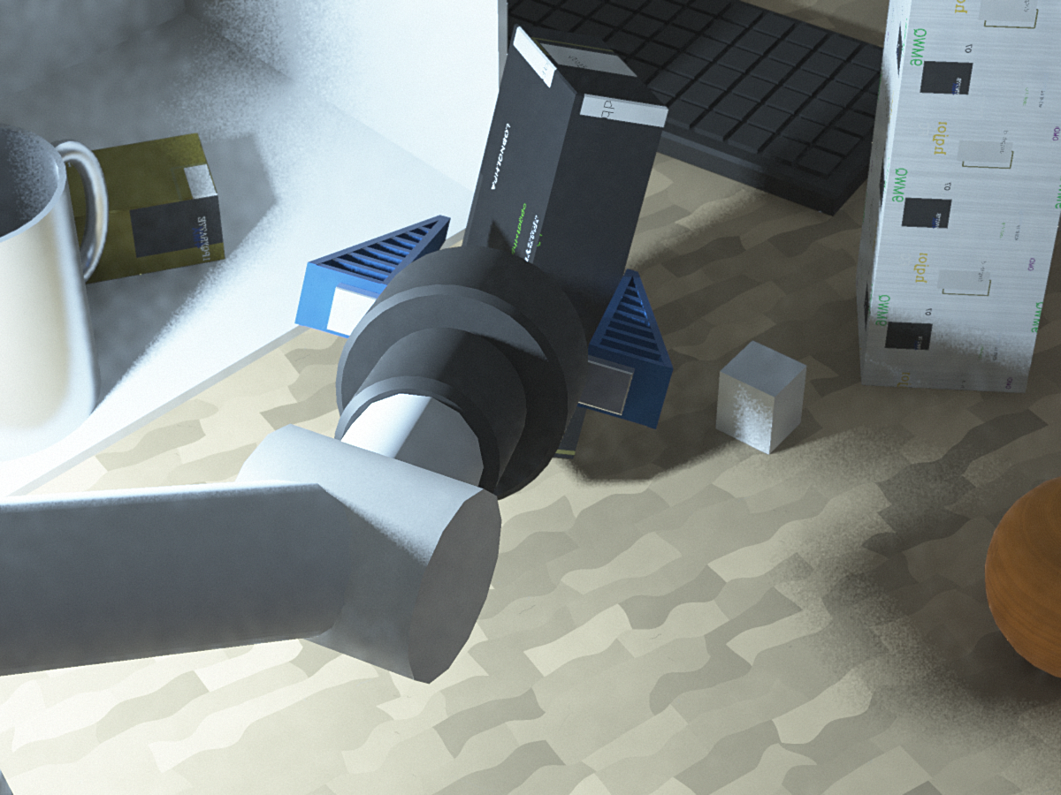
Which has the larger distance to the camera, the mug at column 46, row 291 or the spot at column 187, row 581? mug at column 46, row 291
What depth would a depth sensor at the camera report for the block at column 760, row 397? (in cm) 93.9
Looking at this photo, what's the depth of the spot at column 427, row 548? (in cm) 60.0
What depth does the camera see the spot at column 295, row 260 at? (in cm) 104.5
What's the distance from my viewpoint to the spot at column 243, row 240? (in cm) 105.6
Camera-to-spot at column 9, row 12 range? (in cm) 112.0
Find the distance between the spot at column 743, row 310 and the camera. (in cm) 102.7
